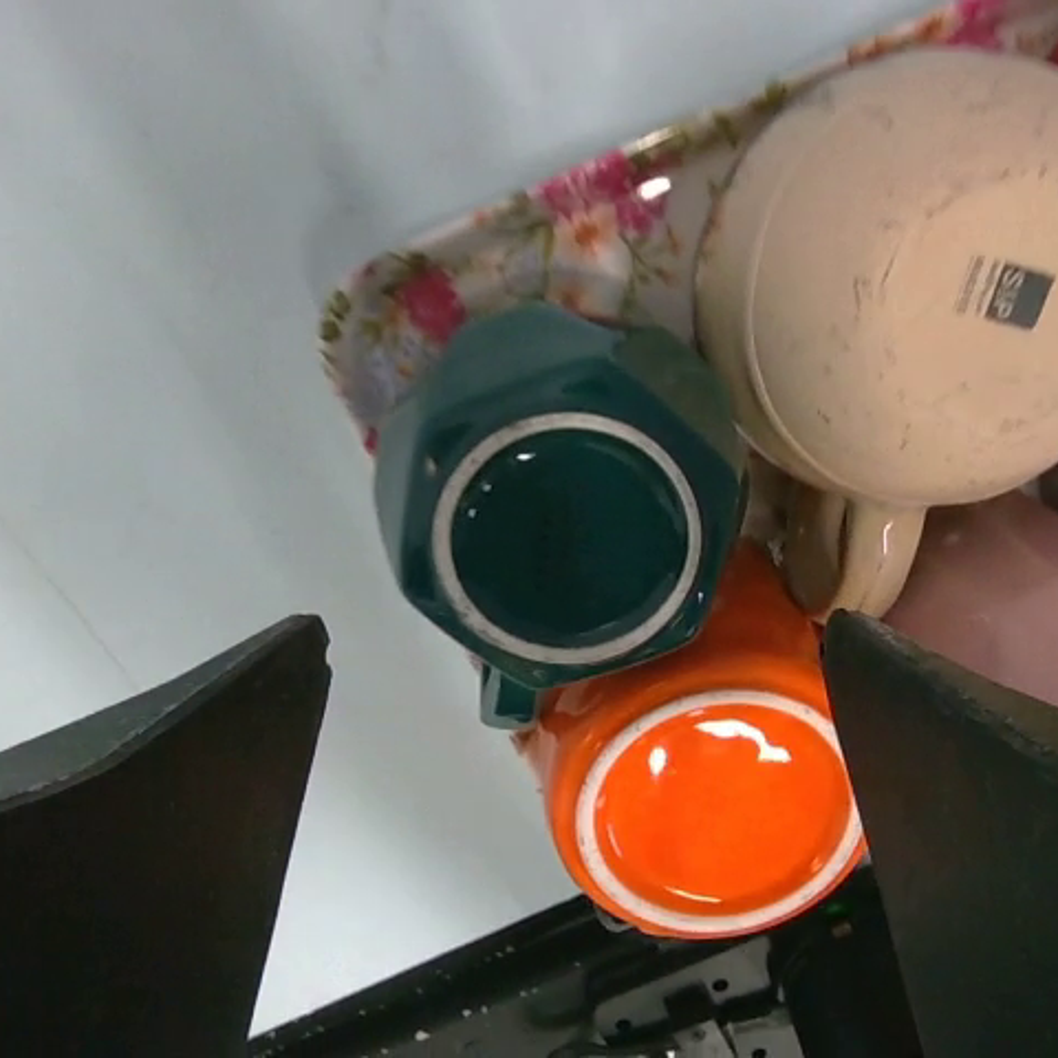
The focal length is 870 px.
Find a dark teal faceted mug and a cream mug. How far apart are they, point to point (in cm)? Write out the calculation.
Dark teal faceted mug: at (563, 461), depth ≈ 14.7 cm
Cream mug: at (931, 298), depth ≈ 16.1 cm
Gap in the image plane ≈ 7.6 cm
Depth gap = 16.1 - 14.7 = 1.4 cm
Straight-line distance = √(gap in the image plane² + depth gap²) = √(7.6² + 1.4²) = 7.7 cm
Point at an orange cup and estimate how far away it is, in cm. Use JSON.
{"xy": [691, 770], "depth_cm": 19.8}
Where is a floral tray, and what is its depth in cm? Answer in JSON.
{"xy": [598, 241], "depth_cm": 24.0}
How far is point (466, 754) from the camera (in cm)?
29.5
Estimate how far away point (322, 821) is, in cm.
30.0
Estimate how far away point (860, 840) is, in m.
0.21
